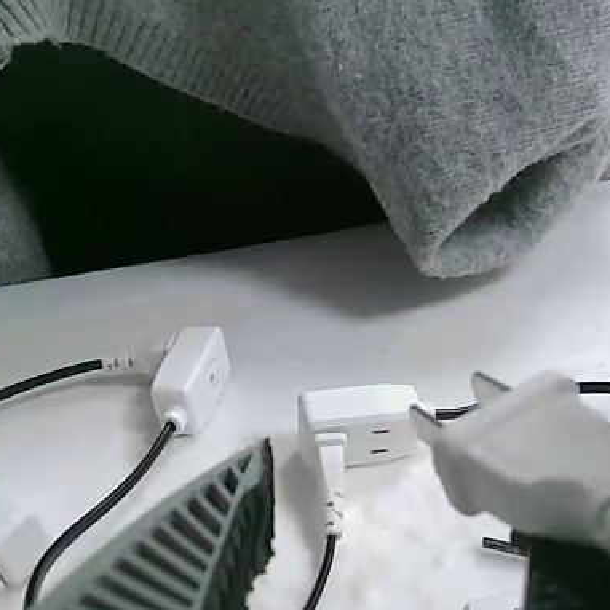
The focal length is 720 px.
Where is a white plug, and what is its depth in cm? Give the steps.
Pixel: (192, 379)
Edges: (172, 420), (216, 328)
Size in pixels = √((216 - 172)² + (420 - 328)²) = 102 px
Real size ≈ 4.2 cm
Distance from the camera = focal length × real size / size in pixels = 720 × 4.2 / 102 = 29.6 cm
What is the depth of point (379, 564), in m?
0.231
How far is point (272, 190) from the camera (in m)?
0.425
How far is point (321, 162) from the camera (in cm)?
42.0
